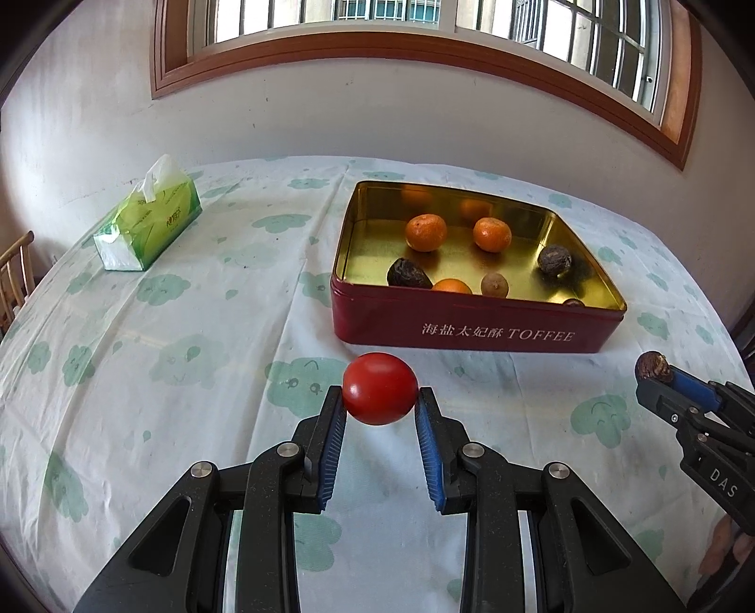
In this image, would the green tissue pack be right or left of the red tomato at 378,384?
Left
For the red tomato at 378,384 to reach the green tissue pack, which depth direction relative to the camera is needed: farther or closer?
Farther
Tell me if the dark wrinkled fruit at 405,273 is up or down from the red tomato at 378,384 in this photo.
Up
